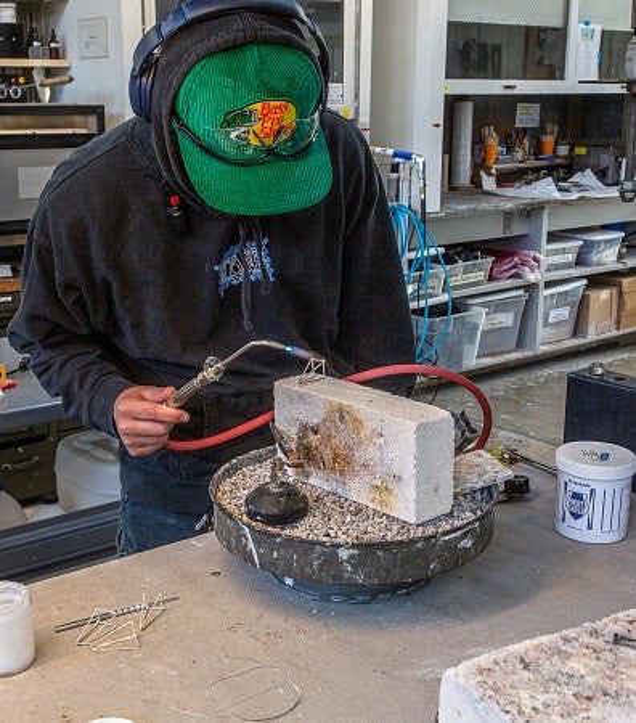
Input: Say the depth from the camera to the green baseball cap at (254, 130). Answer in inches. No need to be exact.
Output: 66 in
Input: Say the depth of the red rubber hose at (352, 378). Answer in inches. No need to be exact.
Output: 71 in
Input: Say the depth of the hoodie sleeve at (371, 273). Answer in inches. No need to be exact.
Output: 81 in
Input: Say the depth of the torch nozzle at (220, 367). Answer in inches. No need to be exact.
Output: 67 in
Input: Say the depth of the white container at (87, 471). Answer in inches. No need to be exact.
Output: 122 in
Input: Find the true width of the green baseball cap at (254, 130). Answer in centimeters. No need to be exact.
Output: 19 cm
